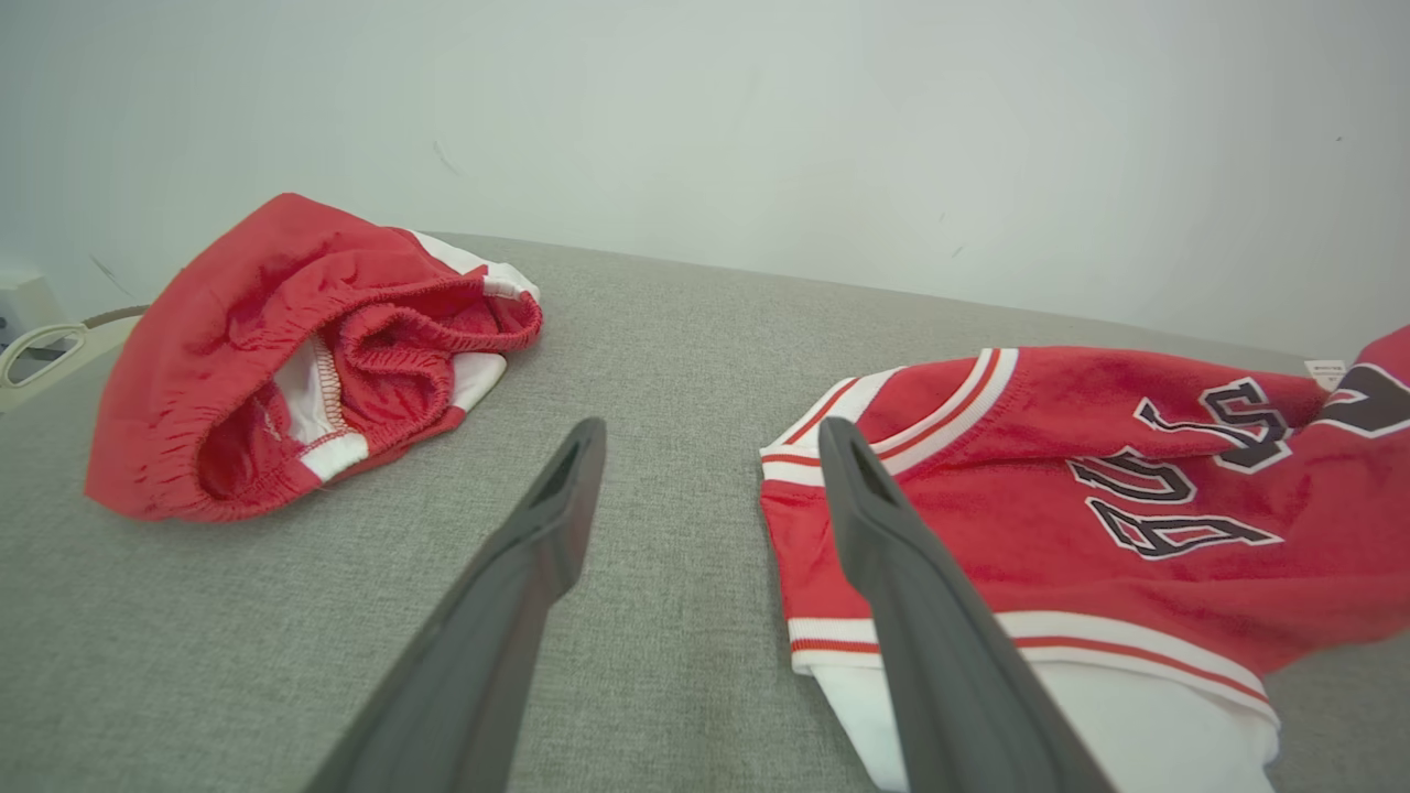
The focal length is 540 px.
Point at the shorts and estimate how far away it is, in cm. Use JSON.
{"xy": [275, 351], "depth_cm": 18.1}
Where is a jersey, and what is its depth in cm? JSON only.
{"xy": [1047, 495], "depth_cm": 21.2}
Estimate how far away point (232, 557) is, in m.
0.164
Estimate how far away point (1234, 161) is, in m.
0.521
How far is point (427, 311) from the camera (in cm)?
22.7
